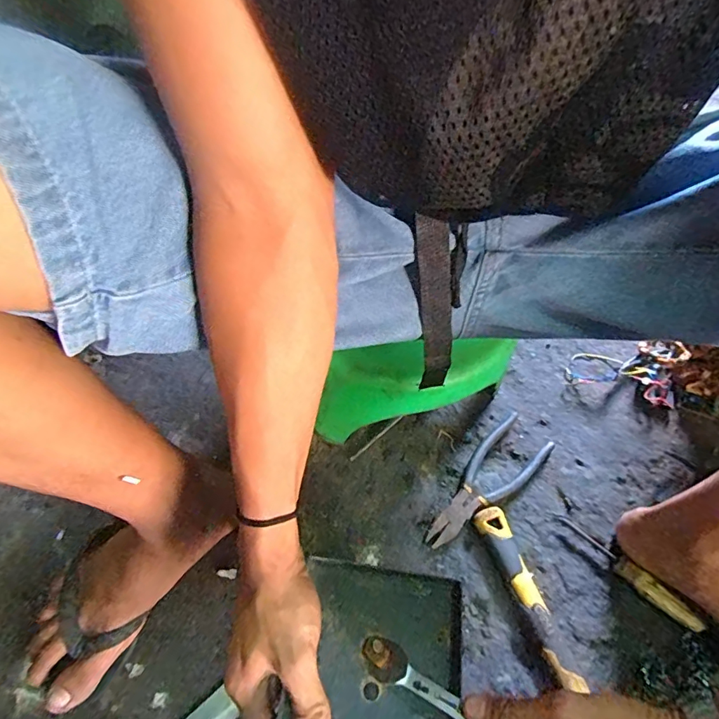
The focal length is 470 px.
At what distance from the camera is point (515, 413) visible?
0.61 meters

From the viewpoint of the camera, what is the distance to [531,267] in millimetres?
330

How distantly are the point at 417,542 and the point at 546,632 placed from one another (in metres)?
0.15

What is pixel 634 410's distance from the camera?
61.8cm

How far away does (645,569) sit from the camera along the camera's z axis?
1.689ft

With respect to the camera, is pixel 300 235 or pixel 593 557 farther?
pixel 593 557

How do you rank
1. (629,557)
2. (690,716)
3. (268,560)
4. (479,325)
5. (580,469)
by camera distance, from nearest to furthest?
1. (690,716)
2. (268,560)
3. (479,325)
4. (629,557)
5. (580,469)

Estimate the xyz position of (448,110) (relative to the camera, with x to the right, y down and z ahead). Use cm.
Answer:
(3.5, -9.9, 18.8)

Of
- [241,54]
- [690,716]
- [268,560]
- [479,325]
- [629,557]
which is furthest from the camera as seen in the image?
[629,557]

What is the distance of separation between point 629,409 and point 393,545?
0.36 m

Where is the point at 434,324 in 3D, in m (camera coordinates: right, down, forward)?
(0.058, -0.027, 0.367)

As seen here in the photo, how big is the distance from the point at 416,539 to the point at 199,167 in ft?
1.46

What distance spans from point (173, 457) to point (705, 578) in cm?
51.0

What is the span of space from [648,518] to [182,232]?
51.1 cm

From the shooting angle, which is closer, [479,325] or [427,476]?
[479,325]

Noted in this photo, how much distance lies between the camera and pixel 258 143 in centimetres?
21.9

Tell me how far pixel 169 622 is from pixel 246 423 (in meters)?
0.32

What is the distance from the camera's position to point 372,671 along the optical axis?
0.33 metres

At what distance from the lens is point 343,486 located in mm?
551

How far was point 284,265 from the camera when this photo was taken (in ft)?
0.86

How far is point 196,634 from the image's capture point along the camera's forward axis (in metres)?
0.48

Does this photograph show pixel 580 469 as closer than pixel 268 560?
No

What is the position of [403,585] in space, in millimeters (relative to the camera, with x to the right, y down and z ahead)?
(33, 173, 363)
